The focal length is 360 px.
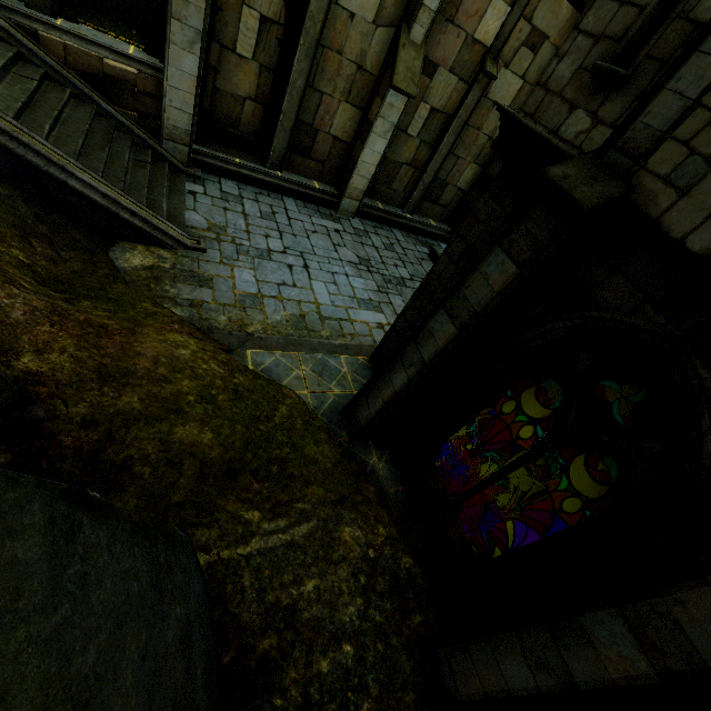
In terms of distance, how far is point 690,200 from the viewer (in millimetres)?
3232

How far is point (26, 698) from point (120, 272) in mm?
7685

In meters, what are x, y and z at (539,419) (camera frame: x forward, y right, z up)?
(10.03, 5.19, -1.80)

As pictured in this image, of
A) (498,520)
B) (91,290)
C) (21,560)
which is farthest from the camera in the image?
(498,520)

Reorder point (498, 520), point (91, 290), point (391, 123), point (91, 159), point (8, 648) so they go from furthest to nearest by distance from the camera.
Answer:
point (391, 123) > point (91, 159) > point (498, 520) > point (91, 290) > point (8, 648)

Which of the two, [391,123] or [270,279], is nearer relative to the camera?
[270,279]

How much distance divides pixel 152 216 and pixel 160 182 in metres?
2.18

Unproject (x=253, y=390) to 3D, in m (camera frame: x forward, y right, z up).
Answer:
(6.22, -1.78, -0.61)

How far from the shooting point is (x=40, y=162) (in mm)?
6551

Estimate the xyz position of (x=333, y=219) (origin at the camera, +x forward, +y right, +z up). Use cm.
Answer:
(1340, -82, 513)

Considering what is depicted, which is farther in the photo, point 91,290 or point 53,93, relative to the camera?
point 53,93

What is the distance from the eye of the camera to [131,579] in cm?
216

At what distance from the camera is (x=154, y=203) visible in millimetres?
8914

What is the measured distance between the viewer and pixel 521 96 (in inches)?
528

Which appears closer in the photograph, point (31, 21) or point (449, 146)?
point (31, 21)

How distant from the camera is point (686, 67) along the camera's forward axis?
3.34 meters

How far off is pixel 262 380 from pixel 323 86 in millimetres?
10248

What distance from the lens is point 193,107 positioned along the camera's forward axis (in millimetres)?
9977

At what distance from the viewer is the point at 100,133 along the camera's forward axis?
342 inches

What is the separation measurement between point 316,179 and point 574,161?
37.2 ft

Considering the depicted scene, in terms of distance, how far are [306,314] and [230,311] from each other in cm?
188

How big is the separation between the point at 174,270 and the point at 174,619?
7229 millimetres

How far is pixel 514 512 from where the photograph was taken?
7.36 meters
